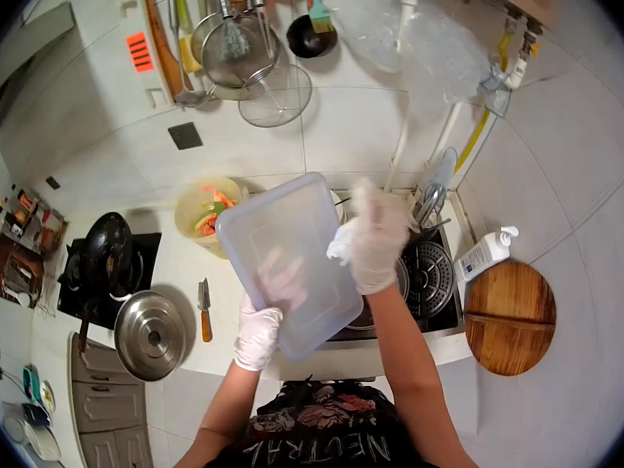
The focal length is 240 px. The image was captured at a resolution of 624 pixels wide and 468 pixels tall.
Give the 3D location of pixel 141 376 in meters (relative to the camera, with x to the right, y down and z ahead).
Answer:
(-0.550, 0.459, 0.524)

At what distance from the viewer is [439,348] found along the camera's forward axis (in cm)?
64.3

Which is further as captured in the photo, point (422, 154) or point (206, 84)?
point (422, 154)

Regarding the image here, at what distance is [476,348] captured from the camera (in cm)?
55.2

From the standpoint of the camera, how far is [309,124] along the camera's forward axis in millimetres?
594

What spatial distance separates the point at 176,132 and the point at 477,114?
865 millimetres

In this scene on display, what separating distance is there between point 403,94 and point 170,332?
893mm

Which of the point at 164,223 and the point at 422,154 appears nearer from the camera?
the point at 422,154

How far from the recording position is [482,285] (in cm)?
58.1

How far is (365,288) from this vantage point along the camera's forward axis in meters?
0.300

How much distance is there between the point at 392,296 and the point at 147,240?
898 millimetres

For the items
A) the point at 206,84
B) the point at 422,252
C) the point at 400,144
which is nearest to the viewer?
the point at 206,84

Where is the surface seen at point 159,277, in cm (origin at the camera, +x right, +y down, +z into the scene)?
(-55.4, 15.8, 73.4)

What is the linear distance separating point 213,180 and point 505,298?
912mm

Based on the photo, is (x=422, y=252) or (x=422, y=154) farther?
(x=422, y=252)

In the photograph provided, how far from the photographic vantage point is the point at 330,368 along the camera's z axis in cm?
60.7

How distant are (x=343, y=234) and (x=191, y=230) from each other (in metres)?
0.463

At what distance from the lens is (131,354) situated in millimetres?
555

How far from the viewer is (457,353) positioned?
0.602 meters

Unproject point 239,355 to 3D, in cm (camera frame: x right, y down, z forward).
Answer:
(-10.1, 17.0, 29.4)

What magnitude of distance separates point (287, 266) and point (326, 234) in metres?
0.077

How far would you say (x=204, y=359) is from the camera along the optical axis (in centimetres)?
59.9

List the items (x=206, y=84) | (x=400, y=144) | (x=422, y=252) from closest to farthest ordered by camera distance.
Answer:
(x=206, y=84), (x=400, y=144), (x=422, y=252)
